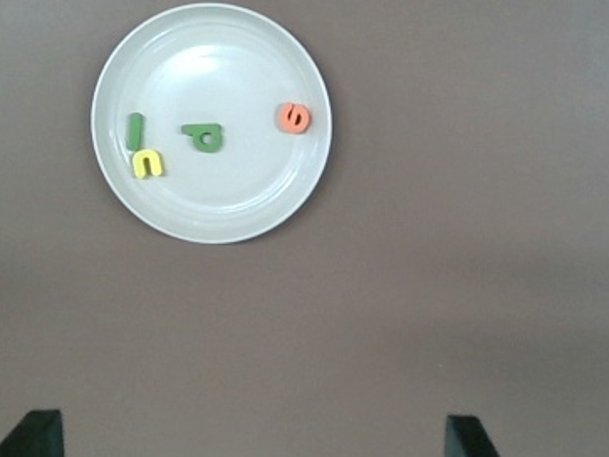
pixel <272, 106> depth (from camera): 55 centimeters
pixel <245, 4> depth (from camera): 54 centimeters
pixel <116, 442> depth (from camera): 62 centimeters
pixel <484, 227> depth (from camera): 58 centimeters
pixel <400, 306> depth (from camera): 59 centimeters
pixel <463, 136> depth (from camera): 56 centimeters
